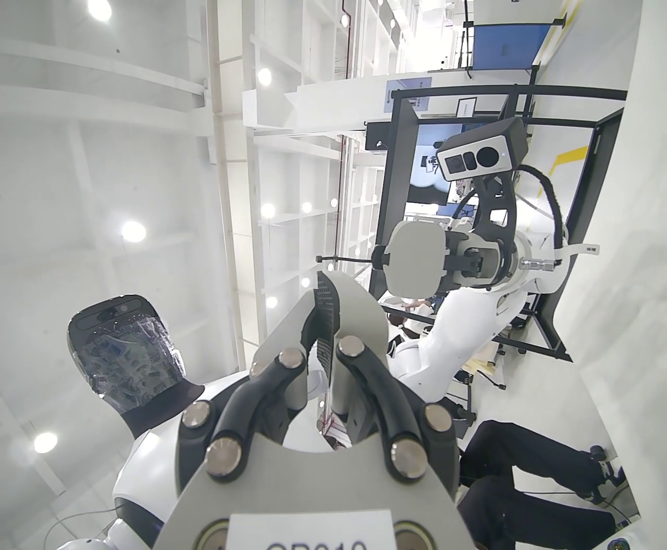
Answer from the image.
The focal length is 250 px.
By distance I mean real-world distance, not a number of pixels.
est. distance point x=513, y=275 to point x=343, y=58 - 18.1 ft
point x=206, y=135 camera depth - 10.4 ft
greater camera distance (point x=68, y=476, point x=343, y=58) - Point x=343, y=58
